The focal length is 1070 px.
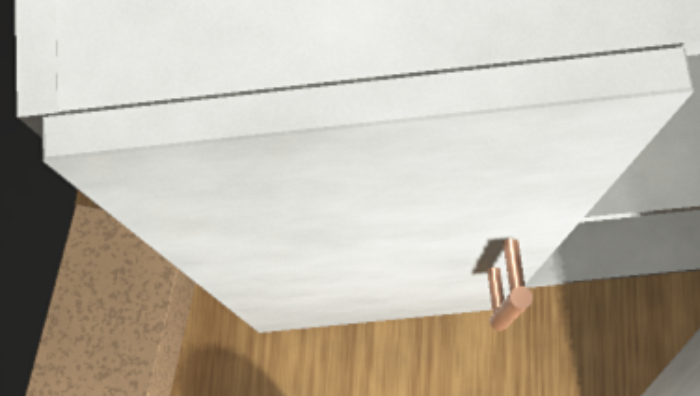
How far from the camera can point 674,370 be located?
801 millimetres

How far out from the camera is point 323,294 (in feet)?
2.222

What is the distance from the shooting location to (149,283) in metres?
0.799

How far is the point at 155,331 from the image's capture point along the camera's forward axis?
0.791 m

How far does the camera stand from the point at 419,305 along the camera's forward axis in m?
0.786

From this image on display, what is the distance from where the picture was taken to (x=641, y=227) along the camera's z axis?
86.0cm
